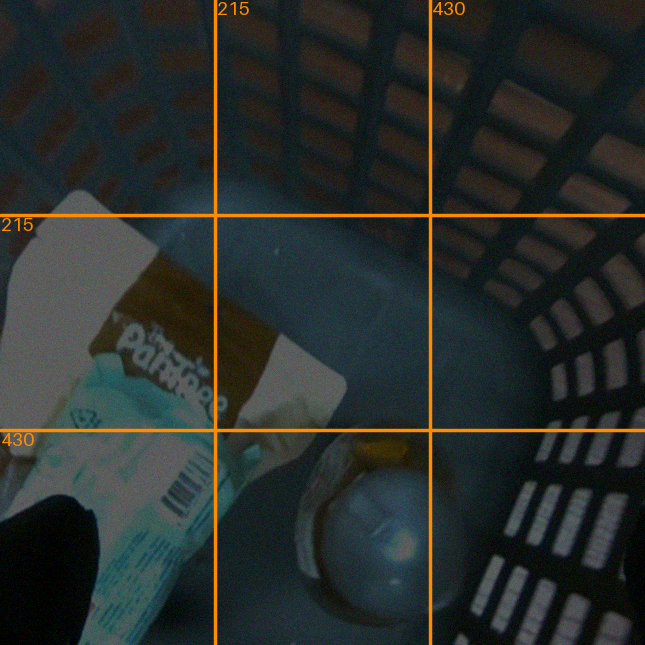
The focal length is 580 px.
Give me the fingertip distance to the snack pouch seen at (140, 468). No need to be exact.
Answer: My estimate: 15 cm.
